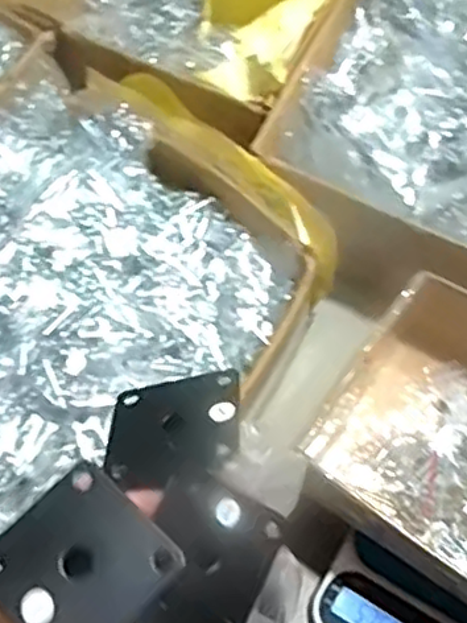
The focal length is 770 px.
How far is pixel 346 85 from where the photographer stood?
0.652 metres

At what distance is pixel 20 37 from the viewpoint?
0.626m

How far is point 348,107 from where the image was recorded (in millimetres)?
644

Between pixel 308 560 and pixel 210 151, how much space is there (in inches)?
12.47

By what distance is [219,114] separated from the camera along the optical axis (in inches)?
23.84

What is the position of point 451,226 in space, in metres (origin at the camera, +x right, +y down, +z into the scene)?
(0.168, -0.065, 0.585)

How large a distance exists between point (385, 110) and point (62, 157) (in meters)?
0.259

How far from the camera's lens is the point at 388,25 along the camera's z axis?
0.656 meters

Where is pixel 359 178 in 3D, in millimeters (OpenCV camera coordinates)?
(103, -107, 626)

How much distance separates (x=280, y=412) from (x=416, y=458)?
0.478 feet

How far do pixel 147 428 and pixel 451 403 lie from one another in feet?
1.063

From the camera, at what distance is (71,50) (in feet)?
2.078

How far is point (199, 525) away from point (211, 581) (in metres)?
0.022

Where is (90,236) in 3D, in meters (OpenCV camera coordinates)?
(-0.097, -0.050, 0.543)

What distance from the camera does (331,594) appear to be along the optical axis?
54.4 cm

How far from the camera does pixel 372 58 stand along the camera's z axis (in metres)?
0.650

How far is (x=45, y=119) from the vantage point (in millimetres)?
589
